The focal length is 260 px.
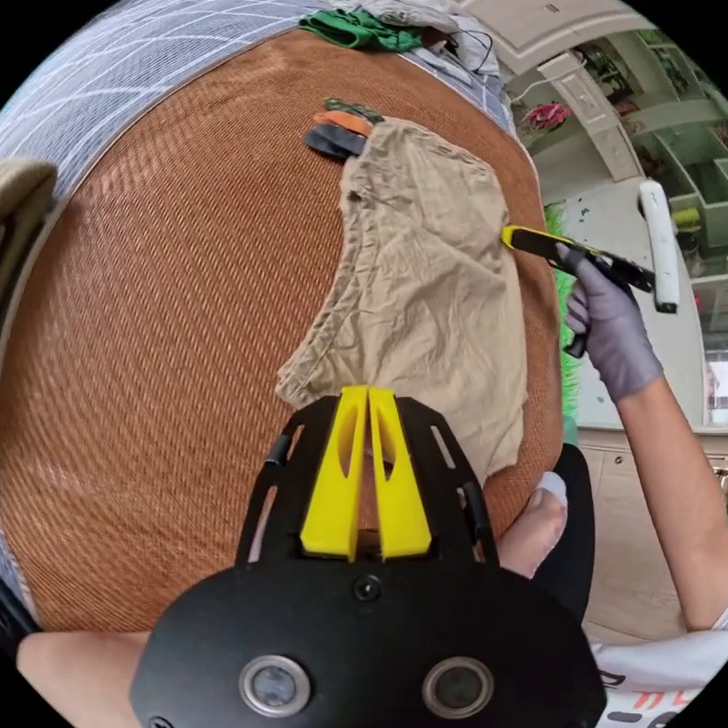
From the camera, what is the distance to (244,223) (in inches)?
6.30

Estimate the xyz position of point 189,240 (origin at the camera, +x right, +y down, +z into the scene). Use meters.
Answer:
(-0.115, -0.085, 0.140)

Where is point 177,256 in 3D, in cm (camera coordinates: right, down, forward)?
(-12.0, -7.2, 13.6)

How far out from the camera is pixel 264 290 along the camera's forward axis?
16.4 centimetres

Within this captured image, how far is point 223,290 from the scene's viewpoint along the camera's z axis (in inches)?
5.92

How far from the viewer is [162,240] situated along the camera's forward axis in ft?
0.427

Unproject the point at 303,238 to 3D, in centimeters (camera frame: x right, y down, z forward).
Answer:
(-4.6, -9.6, 18.3)

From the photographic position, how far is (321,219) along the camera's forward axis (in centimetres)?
19.3

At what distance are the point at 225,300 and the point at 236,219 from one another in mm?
63

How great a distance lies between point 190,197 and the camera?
140mm

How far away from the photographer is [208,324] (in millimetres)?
144

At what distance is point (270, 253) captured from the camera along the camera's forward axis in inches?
6.65

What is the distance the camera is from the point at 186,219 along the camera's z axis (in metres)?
0.139
